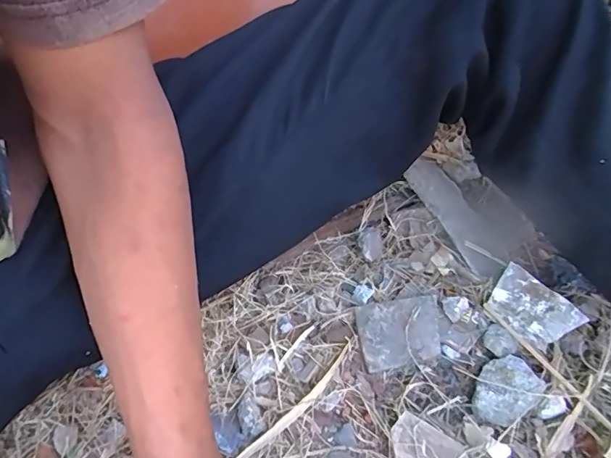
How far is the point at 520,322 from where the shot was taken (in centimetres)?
37.1

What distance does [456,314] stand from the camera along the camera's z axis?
371 millimetres

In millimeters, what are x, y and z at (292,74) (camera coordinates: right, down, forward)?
(-9, -102, 285)

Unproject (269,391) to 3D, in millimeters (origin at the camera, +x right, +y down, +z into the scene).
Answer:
(-29, 131, 349)

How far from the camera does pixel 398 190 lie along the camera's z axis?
0.454 m

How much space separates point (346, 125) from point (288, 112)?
41mm

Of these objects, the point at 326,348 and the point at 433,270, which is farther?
the point at 433,270

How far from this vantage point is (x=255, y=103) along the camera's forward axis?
28.0 centimetres

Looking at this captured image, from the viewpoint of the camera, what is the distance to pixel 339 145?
0.299 m

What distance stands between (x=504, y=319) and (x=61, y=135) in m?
0.356

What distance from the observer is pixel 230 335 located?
361 mm

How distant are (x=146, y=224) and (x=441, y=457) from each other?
25.7 centimetres

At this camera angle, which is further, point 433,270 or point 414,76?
point 433,270

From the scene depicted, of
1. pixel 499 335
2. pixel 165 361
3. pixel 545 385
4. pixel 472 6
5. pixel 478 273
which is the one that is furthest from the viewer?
pixel 478 273

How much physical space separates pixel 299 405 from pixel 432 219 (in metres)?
0.219

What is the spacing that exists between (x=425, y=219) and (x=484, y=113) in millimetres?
151

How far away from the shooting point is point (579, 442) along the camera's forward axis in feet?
1.037

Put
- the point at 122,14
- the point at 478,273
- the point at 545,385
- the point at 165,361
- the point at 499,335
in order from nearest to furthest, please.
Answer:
the point at 122,14 < the point at 165,361 < the point at 545,385 < the point at 499,335 < the point at 478,273

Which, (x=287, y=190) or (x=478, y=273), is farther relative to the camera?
(x=478, y=273)

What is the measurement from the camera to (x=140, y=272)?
22.7cm

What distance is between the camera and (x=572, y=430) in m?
0.320

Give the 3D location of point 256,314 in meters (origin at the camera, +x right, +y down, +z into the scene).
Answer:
(-0.042, 0.074, 0.374)
